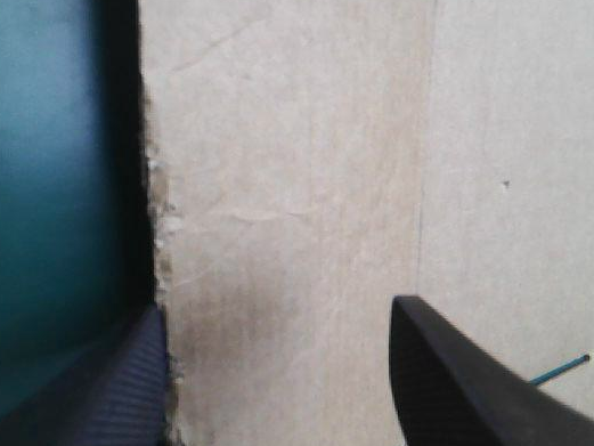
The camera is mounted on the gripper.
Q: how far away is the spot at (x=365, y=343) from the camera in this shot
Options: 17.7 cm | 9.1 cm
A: 17.7 cm
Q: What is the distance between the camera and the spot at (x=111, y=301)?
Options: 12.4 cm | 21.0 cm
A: 12.4 cm
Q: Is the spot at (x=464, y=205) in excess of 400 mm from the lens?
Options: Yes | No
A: No
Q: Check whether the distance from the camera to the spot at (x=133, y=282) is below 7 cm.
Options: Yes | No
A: No
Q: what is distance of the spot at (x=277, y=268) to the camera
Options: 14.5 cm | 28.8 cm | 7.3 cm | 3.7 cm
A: 14.5 cm
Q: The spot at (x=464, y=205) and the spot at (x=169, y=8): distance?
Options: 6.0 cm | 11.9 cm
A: 11.9 cm
